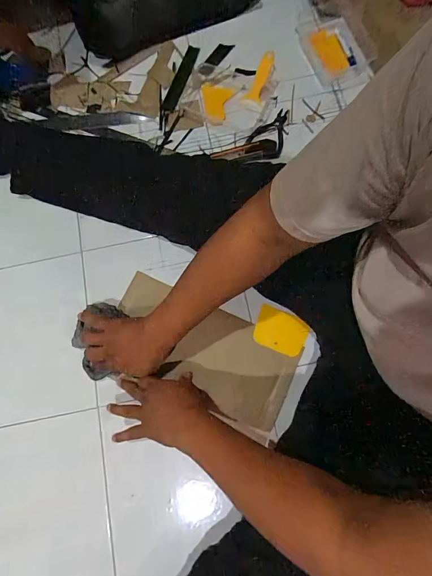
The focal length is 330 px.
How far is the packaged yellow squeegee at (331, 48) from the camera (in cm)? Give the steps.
Edges: (312, 20), (349, 86)
True span ≈ 17.3 cm
Span in pixels = √((349 − 312)² + (86 − 20)²) = 76 px
Distance from the camera = focal length × true span ÷ span in pixels = 330 × 17.3 ÷ 76 = 75.1 cm
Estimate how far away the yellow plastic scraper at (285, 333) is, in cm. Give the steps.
Edges: (256, 321), (306, 341)
True span ≈ 9.8 cm
Span in pixels = √((306 − 256)² + (341 − 321)²) = 54 px
Distance from the camera = focal length × true span ÷ span in pixels = 330 × 9.8 ÷ 54 = 59.9 cm
